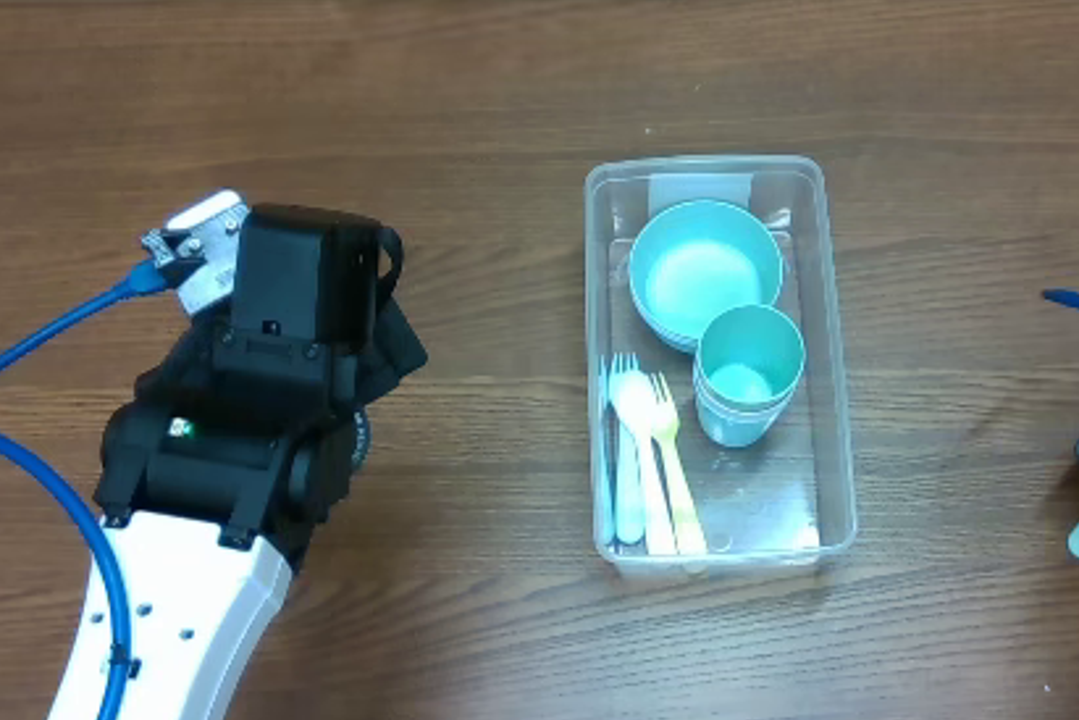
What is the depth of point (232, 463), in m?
0.463
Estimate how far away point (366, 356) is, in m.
0.651
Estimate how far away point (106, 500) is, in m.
0.455
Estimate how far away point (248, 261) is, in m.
0.510
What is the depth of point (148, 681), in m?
0.426
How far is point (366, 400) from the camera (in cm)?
65.7
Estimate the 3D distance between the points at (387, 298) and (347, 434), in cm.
17.1
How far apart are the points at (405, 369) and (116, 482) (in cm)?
23.7
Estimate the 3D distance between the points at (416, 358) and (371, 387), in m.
0.036
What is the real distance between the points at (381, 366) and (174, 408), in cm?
18.7
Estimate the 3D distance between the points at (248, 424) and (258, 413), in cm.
0.6
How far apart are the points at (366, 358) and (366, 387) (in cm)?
1.6
